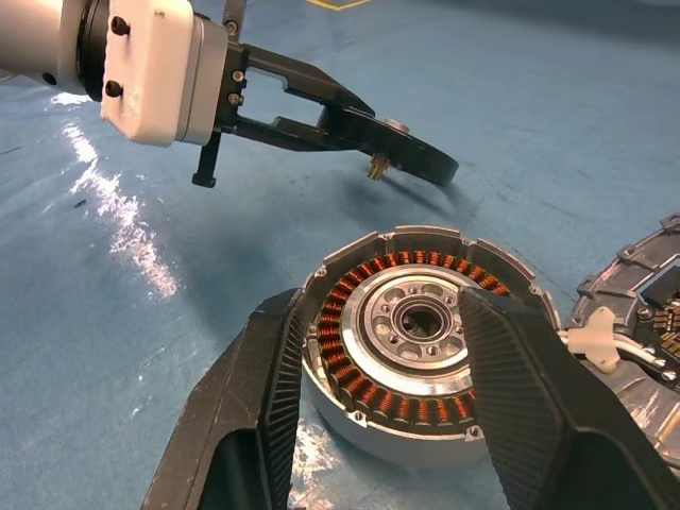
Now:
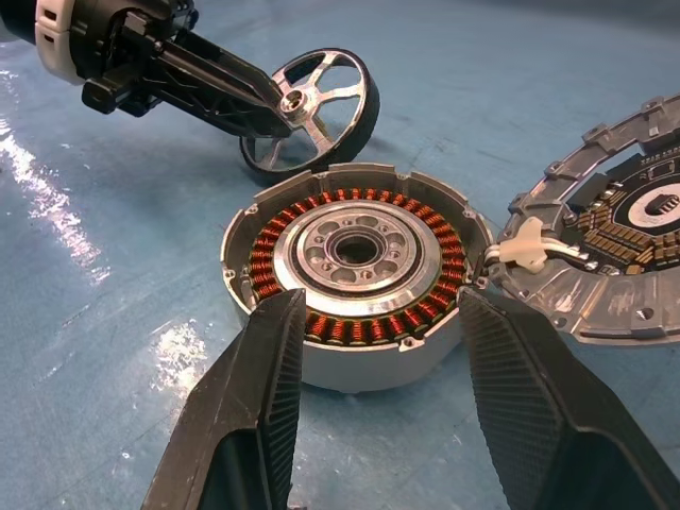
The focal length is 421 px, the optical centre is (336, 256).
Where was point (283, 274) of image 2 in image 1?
[350, 344]
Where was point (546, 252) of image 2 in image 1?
[619, 351]
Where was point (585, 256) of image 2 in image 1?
[662, 363]
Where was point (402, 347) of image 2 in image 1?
[467, 437]
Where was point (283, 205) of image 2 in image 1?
[349, 266]
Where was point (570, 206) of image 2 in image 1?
[644, 299]
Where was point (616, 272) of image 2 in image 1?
out of view
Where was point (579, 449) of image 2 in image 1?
on the gripper
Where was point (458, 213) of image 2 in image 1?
[524, 287]
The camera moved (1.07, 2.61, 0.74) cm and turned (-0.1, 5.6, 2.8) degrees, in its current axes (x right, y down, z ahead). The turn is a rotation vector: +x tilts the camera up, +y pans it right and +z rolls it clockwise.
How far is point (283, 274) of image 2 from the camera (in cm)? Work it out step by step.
In image 1: (350, 344)
Lens distortion: small
With the camera's turn undone = (350, 344) rotated by (0.1, -5.6, -2.8) degrees = (313, 344)
Parallax in y = 344 - 274 = 70 px
Pixels from centre = 344 - 256 = 88 px
Depth = (focal length × move down - pixels from centre × move ahead) / parallax = (421 × 2.61 - 88 × 0.74) / 70 = (1098.81 - 65.12) / 70 = 1033.69 / 70 = 14.8 cm
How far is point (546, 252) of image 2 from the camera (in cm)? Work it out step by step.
In image 1: (619, 351)
Lens distortion: small
With the camera's turn undone = (619, 351) rotated by (0.1, -5.6, -2.8) degrees = (567, 333)
Parallax in y = 333 - 252 = 81 px
Pixels from centre = 333 - 256 = 77 px
Depth = (focal length × move down - pixels from centre × move ahead) / parallax = (421 × 2.61 - 77 × 0.74) / 81 = (1098.81 - 56.98) / 81 = 1041.83 / 81 = 12.9 cm
